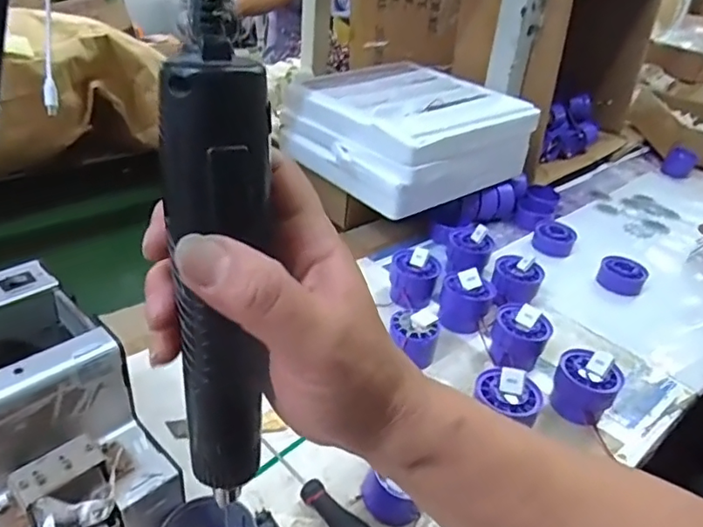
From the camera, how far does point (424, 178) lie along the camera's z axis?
2.276 feet

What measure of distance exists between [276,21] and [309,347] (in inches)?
71.93

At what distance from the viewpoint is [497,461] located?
242 mm

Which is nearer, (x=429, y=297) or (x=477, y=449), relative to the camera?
(x=477, y=449)

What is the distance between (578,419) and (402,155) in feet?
1.108

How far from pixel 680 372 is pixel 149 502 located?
1.818 ft

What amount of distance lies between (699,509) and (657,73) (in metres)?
1.612

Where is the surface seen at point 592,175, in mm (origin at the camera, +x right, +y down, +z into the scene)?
(446, -162, 1041)

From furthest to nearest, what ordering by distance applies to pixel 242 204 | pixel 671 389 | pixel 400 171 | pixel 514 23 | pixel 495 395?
pixel 514 23 → pixel 400 171 → pixel 671 389 → pixel 495 395 → pixel 242 204

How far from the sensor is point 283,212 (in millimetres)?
228

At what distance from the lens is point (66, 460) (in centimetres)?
31.9

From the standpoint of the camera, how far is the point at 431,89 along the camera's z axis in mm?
813

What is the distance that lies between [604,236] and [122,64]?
0.760 metres

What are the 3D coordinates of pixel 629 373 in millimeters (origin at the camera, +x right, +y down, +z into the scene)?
(292, 116, 592)

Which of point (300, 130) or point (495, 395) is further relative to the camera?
point (300, 130)

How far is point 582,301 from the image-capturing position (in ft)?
2.394

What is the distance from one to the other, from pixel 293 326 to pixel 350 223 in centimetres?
61.4

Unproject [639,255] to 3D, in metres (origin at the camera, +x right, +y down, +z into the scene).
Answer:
(0.413, -0.012, 0.806)

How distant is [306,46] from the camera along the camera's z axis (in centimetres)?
113.2

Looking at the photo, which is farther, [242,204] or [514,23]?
[514,23]

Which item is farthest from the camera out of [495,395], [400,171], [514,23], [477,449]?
[514,23]

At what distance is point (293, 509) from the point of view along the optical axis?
42.3 cm

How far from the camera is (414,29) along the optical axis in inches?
38.40
